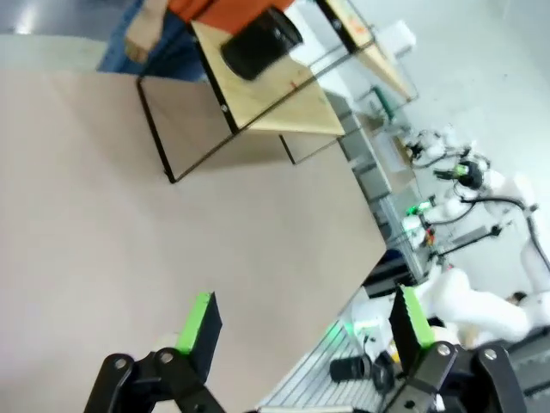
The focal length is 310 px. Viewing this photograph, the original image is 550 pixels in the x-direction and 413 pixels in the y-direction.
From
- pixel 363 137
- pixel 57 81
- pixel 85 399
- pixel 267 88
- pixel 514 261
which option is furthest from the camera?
pixel 514 261

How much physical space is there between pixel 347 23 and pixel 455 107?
12.986 feet

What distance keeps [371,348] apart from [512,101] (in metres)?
3.805

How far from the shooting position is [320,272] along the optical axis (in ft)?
2.314

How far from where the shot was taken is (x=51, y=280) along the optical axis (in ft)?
0.923

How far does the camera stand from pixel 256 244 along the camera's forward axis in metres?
0.574

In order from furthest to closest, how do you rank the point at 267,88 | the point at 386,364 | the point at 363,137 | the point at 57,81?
the point at 363,137 → the point at 386,364 → the point at 267,88 → the point at 57,81

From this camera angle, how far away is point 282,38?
37.6 centimetres

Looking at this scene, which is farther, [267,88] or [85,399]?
[267,88]

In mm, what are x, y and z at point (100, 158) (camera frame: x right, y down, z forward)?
(-246, -74, 386)

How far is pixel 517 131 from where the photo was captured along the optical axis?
2.962 metres

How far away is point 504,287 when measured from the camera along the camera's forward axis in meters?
3.255

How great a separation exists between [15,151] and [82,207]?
0.120 metres

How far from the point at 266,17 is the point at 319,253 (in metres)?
0.527

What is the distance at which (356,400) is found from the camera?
84.4cm

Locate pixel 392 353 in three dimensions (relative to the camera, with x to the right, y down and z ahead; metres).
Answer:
(0.430, 0.521, 1.005)

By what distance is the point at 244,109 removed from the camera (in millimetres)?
410

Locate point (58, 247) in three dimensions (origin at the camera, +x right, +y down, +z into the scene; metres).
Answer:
(-0.253, 0.042, 0.301)

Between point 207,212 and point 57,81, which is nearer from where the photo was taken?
point 57,81

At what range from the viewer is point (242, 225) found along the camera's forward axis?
566 millimetres

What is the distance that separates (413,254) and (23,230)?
211.2 cm

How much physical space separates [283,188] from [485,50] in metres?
4.062

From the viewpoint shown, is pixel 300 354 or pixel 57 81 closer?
pixel 57 81
